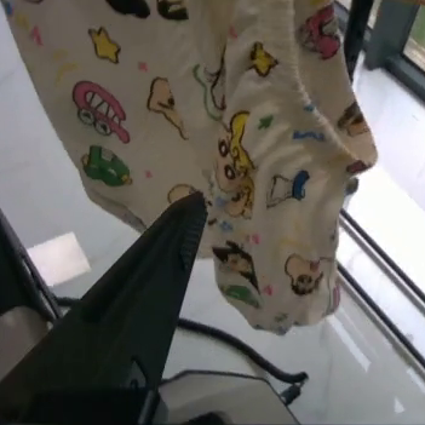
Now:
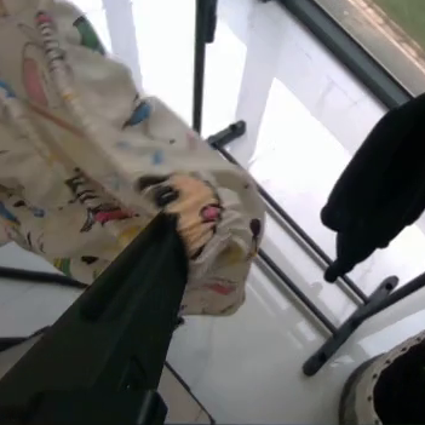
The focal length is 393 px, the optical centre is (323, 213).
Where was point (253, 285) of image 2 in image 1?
[369, 344]
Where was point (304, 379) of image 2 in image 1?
out of view
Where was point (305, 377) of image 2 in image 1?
out of view
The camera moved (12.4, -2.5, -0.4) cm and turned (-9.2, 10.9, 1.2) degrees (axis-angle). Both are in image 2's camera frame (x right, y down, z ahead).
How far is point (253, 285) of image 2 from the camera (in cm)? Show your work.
Same point in image 1: (369, 344)
Lens distortion: small
Corrected for the turn = (369, 344) rotated by (9.2, -10.9, -1.2) degrees = (295, 276)
Disparity in x = 295 - 253 = 42 px
Pixels from centre = 295 - 323 = -28 px
Depth = (focal length * move right - pixels from centre * move ahead) / disparity = (393 * 12.4 - (-28) * (-0.4)) / 42 = (4873.2 - 11.2) / 42 = 4862 / 42 = 115.8 cm
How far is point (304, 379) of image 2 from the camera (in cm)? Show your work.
Same point in image 1: out of view, so can't triangulate
Depth by eye ~ 105.7 cm
